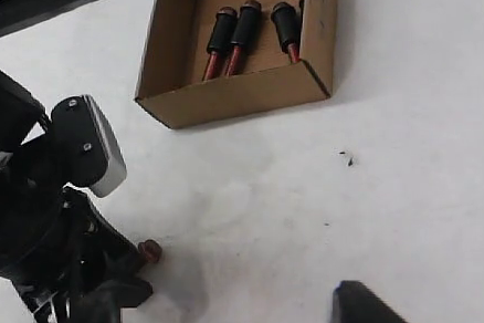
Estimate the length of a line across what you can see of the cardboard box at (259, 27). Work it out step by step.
Physical size ≈ 15.7 cm
Endpoints: (150, 27), (335, 27)
Size in pixels = 335 − 150 = 185 px
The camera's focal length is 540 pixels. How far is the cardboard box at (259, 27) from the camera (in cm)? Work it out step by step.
Distance from the camera = focal length × physical size / size in pixels = 540 × 15.7 / 185 = 45.8 cm
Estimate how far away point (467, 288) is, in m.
0.31
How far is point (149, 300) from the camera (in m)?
0.42
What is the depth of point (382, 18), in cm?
41.6
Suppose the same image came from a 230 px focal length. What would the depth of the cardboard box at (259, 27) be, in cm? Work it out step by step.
Distance from the camera = focal length × physical size / size in pixels = 230 × 15.7 / 185 = 19.5 cm
